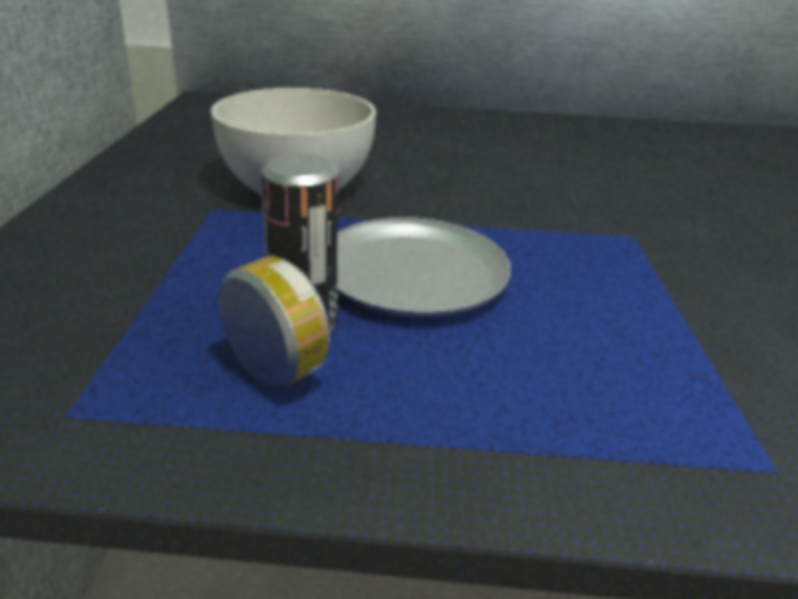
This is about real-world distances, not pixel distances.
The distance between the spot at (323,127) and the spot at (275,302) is 0.435 m.
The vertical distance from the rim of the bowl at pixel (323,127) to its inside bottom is 0.091 m.
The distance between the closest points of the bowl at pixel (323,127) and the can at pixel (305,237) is 0.162 m.
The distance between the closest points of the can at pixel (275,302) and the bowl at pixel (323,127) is 0.208 m.
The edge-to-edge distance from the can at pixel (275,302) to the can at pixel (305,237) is 0.008 m.
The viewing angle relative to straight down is 58°.
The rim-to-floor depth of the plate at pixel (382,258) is 0.014 m.
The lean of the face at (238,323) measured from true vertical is 0°.
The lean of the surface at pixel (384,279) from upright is 90°.
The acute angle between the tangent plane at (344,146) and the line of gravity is 6°.
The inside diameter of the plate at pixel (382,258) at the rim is 0.167 m.
